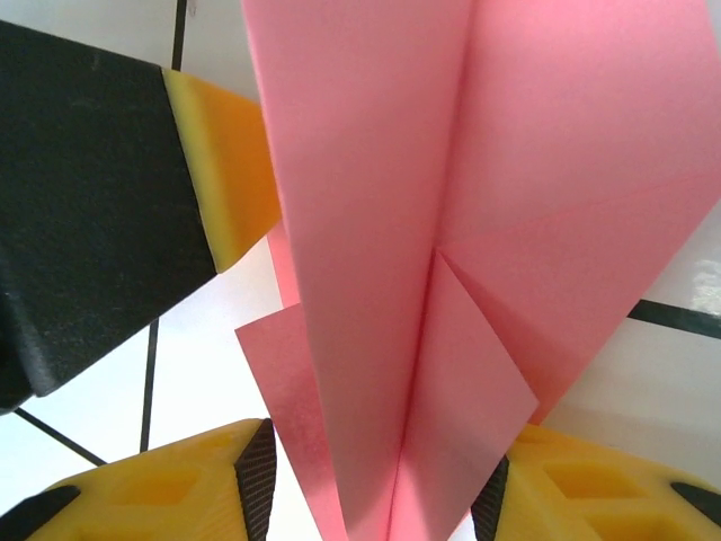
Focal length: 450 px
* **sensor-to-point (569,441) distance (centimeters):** 7.5
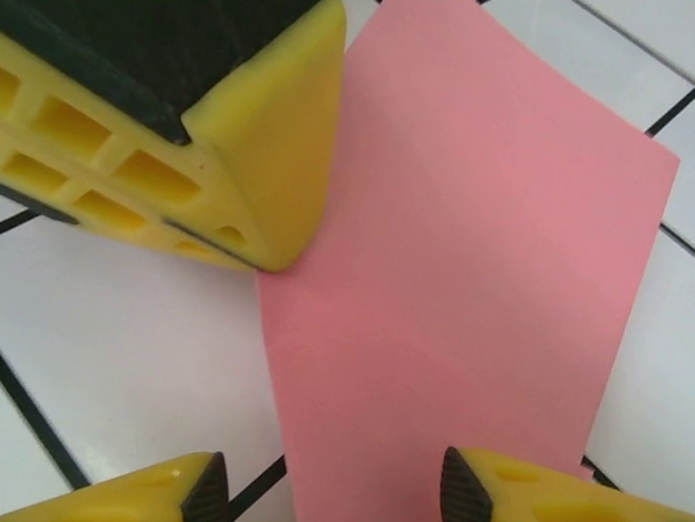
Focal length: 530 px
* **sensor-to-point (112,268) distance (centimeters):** 14.2
